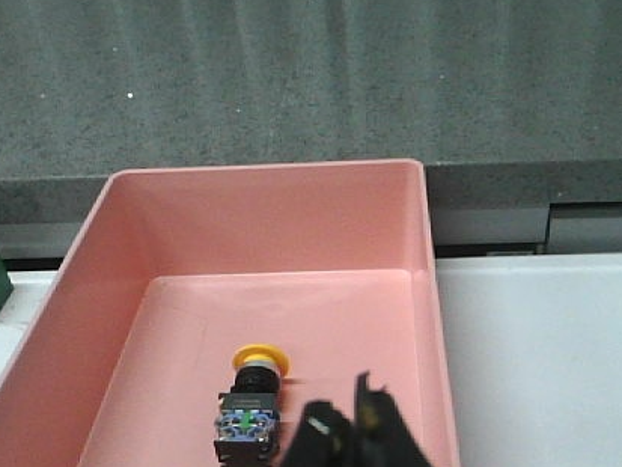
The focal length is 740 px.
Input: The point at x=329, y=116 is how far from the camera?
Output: It's about 65.1 cm away.
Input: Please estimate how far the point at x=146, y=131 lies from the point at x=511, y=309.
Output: Estimated: 34.1 cm.
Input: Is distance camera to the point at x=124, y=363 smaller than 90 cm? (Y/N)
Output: Y
